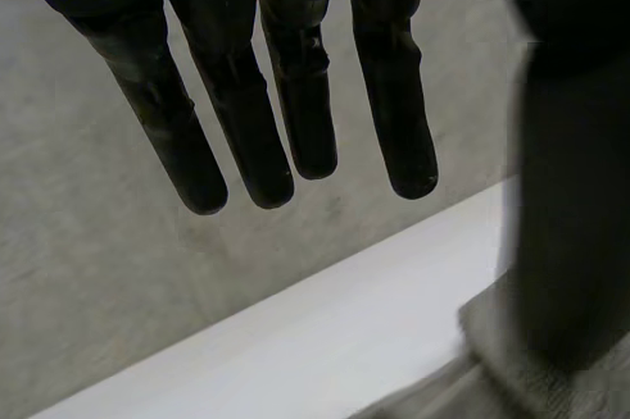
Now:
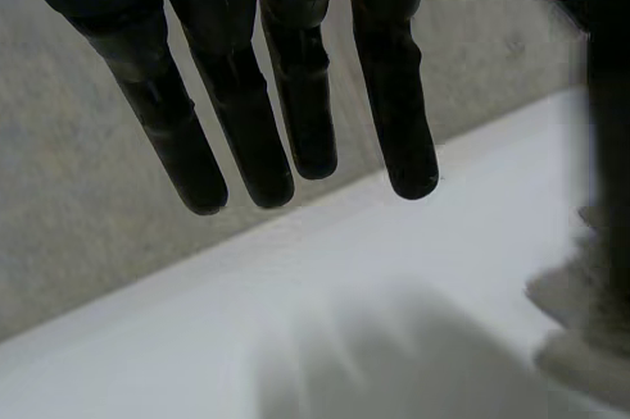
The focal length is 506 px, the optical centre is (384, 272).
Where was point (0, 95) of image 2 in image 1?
out of view
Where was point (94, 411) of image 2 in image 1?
out of view
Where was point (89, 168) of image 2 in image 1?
out of view
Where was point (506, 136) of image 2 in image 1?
[325, 292]
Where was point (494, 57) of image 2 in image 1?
[317, 217]
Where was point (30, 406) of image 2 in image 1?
out of view
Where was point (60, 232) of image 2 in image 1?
out of view
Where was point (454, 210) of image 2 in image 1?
[267, 381]
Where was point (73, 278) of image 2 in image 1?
out of view
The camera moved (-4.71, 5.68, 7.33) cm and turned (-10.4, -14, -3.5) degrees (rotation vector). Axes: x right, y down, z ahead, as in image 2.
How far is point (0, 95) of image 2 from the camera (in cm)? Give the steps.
In image 1: out of view, so can't triangulate
Depth ≈ 48.5 cm
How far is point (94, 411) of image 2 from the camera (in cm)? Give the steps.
In image 1: out of view, so can't triangulate
Depth ≈ 29.3 cm
